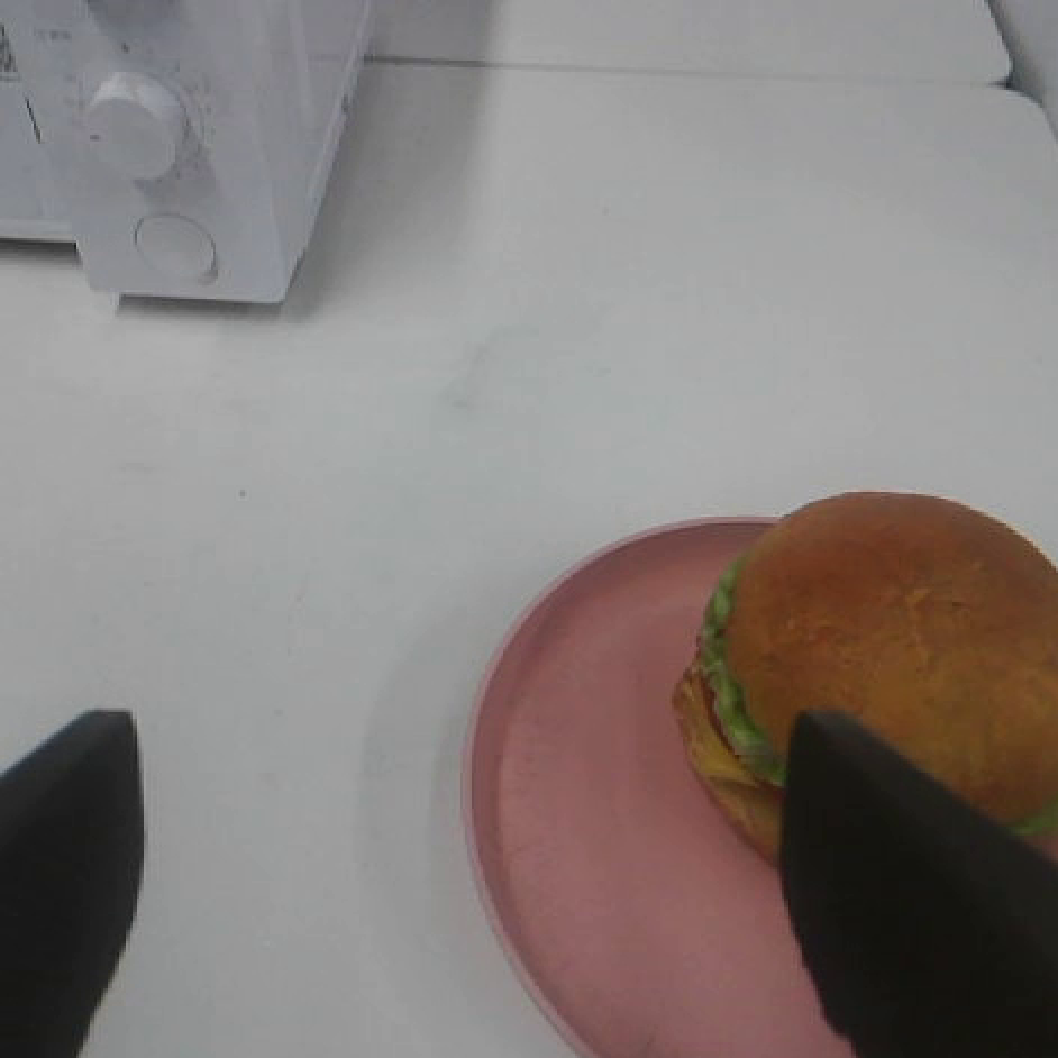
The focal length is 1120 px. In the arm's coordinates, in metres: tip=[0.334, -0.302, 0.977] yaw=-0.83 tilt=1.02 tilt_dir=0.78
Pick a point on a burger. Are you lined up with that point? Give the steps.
Burger: at (895, 641)
Spot straight below the gripper: below the picture
Error right in the picture ≈ 0.102 m
Error up in the picture ≈ 0.094 m
Picture right, in the arm's axes = (cos(yaw), sin(yaw)) = (cos(-0.83), sin(-0.83)) = (0.675, -0.738)
Picture up, in the arm's axes = (-sin(yaw), cos(yaw)) = (0.738, 0.675)
Move = error right × picture right + error up × picture up = 0.102 × (0.675, -0.738) + 0.094 × (0.738, 0.675) = (0.138, -0.012) m
Target = tip + move = (0.334, -0.302) + (0.138, -0.012) = (0.472, -0.314) m
Length of the move = √(0.138² + (-0.012)²) = 0.139 m
Lined up (within 0.02 m)? 0.139 ≥ 0.02, so no
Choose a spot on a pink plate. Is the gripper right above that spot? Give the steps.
Pink plate: at (580, 809)
Spot straight below the gripper: below the picture
Error right in the picture ≈ 0.027 m
Error up in the picture ≈ 0.093 m
Picture right, in the arm's axes = (cos(yaw), sin(yaw)) = (cos(-0.83), sin(-0.83)) = (0.675, -0.738)
Picture up, in the arm's axes = (-sin(yaw), cos(yaw)) = (0.738, 0.675)
Move = error right × picture right + error up × picture up = 0.027 × (0.675, -0.738) + 0.093 × (0.738, 0.675) = (0.087, 0.043) m
Target = tip + move = (0.334, -0.302) + (0.087, 0.043) = (0.421, -0.259) m
Length of the move = √(0.087² + 0.043²) = 0.097 m
Lined up (within 0.02 m)? 0.097 ≥ 0.02, so no
